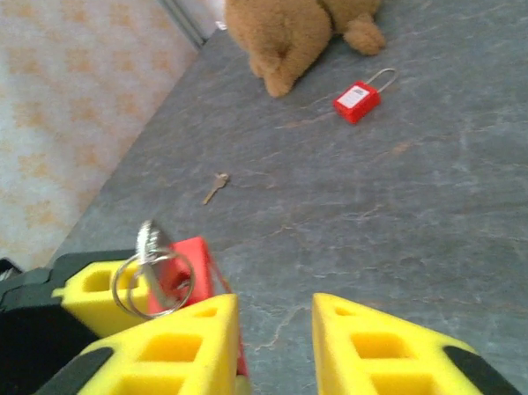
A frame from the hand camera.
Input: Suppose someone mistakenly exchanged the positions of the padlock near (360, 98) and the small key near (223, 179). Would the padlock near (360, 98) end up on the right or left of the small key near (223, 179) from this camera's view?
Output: Left
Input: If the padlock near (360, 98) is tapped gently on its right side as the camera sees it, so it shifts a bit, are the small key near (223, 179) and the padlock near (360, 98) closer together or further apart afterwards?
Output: Closer together
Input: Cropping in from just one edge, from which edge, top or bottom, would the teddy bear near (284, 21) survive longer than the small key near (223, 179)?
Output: Bottom
